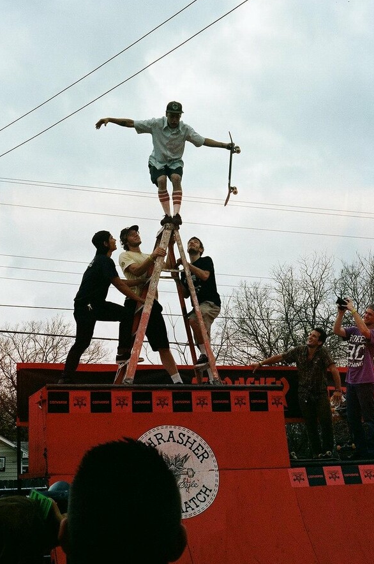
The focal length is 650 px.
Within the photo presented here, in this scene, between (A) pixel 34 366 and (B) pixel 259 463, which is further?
(A) pixel 34 366

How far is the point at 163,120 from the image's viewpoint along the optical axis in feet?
27.7

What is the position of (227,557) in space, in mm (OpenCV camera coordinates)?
(389, 2644, 6251)

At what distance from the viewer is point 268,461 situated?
6997 millimetres

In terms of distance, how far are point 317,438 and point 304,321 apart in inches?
975

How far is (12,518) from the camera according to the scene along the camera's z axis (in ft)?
5.90

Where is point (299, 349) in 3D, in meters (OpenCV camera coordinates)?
(1.65, 0.98, 9.52)

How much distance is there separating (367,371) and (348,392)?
422 mm

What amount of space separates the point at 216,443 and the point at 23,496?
16.6 ft

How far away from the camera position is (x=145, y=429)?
22.2 feet

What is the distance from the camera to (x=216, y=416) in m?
7.00

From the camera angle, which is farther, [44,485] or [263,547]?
[44,485]

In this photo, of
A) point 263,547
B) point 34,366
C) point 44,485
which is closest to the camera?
point 263,547

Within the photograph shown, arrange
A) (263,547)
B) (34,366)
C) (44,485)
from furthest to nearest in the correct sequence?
1. (34,366)
2. (44,485)
3. (263,547)

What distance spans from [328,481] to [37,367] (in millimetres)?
5665

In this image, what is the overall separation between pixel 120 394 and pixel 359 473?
9.30 ft

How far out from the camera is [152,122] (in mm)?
8429

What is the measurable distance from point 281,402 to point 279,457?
0.61m

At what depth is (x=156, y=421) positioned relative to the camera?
268 inches

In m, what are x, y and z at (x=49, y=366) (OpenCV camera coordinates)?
(-2.33, 1.43, 11.02)

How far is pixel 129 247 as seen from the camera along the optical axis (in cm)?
852

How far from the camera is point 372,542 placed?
678cm

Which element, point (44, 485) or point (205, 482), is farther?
point (44, 485)
